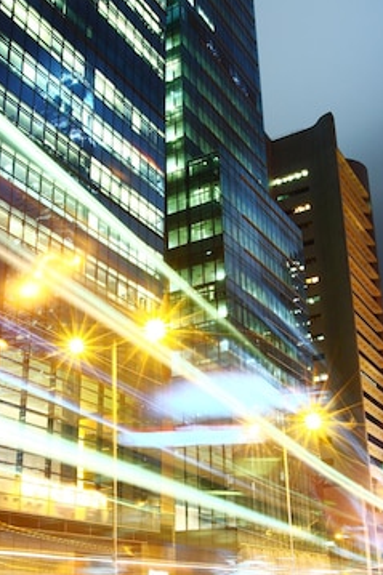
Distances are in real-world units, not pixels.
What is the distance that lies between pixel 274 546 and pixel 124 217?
1490 inches

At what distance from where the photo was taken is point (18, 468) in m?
38.8

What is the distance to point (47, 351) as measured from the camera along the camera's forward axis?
4386 centimetres

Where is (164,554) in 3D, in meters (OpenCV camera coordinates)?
(-2.06, 20.83, 49.21)

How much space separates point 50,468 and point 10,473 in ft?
12.0

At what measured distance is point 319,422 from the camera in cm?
3318

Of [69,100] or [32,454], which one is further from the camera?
[69,100]

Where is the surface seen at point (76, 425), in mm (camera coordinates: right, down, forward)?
(-8052, 9629, 44682)

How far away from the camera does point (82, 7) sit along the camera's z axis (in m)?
60.1

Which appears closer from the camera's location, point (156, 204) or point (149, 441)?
point (149, 441)

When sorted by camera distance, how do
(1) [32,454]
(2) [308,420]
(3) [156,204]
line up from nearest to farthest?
(2) [308,420]
(1) [32,454]
(3) [156,204]

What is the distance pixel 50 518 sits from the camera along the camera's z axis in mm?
39726

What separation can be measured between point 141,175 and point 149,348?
17573 millimetres

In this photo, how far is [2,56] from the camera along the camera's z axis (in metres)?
48.0

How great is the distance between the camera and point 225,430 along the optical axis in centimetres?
6552

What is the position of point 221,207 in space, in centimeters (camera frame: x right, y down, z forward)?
(347, -925, 7917)

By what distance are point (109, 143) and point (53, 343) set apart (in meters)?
21.5

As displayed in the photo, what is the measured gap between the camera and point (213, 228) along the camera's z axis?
256ft

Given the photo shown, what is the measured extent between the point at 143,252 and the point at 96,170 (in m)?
8.15

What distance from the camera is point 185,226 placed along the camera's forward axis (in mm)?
80334

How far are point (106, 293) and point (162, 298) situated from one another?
29.4 feet

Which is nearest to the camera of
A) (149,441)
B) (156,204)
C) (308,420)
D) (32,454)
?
(308,420)

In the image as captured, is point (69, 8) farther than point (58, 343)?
Yes
